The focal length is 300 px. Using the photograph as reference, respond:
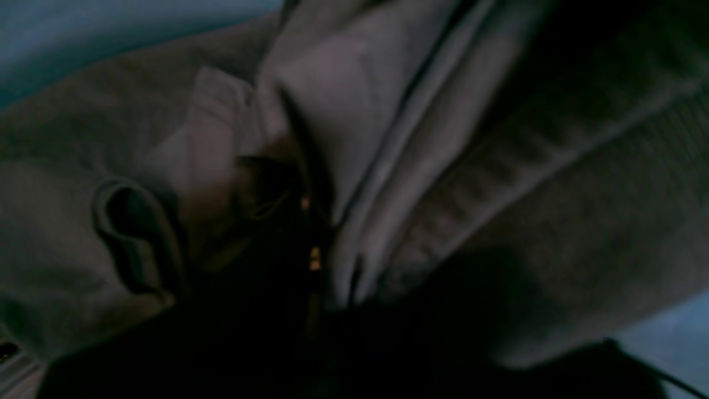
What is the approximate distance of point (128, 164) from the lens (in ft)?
0.505

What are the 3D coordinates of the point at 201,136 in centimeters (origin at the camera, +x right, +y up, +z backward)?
(-7.2, 3.0, -14.2)

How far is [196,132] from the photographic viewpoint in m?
0.143

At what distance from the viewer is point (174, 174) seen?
0.148 metres

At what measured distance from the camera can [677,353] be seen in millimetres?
118

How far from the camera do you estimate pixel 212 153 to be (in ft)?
0.467

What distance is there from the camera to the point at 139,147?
0.152 meters

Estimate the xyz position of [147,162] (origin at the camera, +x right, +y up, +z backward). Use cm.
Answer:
(-10.4, 1.9, -15.1)

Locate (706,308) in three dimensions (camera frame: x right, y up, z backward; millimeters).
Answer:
(131, -40, -110)

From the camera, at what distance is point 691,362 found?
0.117 meters

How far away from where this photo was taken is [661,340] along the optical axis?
11.6 centimetres

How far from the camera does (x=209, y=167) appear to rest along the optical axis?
14.4 cm
